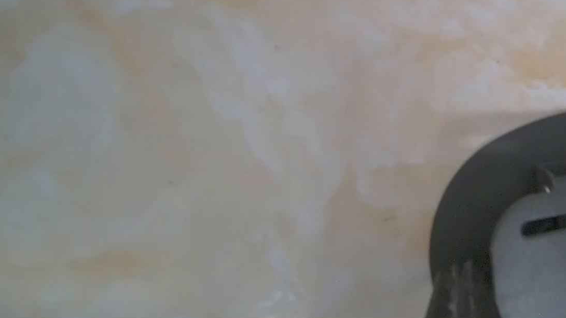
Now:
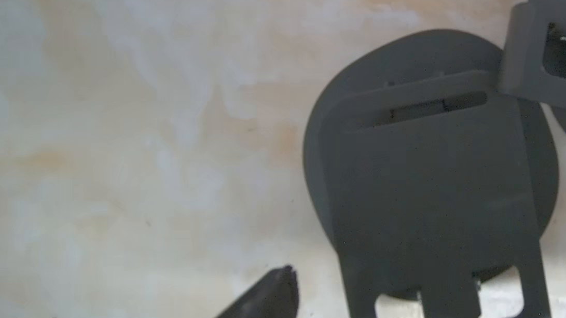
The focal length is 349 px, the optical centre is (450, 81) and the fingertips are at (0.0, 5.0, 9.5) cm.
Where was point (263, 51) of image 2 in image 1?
[407, 128]
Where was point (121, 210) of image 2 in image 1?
out of view
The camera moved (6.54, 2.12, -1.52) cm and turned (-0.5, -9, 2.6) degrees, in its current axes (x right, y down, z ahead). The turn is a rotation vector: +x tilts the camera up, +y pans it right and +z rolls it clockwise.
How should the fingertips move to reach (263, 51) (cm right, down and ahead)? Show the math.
In image 1: (407, 128)
Lens distortion: small
Without the rotation = (407, 128) rotated by (0.5, 9, -2.6) degrees = (464, 125)
Shift in x = 464 − 263 = 201 px
Pixels from centre = 464 − 450 = 14 px
Depth = (focal length × move right − pixels from centre × move ahead) / shift = (349 × 6.54 − 14 × (-1.52)) / 201 = (2282.46 − (-21.28)) / 201 = 2303.74 / 201 = 11.5 cm
Right of the camera = (x − centre x) × depth / focal length = (263 − 450) × 11.5 / 349 = -6.2 cm
Down from the camera = (y − centre y) × depth / focal length = (51 − 81) × 11.5 / 349 = -1.0 cm
From the fingertips = (right, down, depth) − fingertips = (-6.2, -1.0, 11.5) − (0.0, 5.0, 9.5) = (-6.2, -6.0, 2.0) cm
Between the fingers? no
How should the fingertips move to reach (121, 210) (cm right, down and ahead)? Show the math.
In image 1: out of view, so can't triangulate
Depth ≈ 11.4 cm
Right of the camera ≈ -10.8 cm
Down from the camera ≈ 3.9 cm
From the fingertips = (right, down, depth) − fingertips = (-10.8, 3.9, 11.4) − (0.0, 5.0, 9.5) = (-10.8, -1.1, 1.9) cm
Between the fingers? no
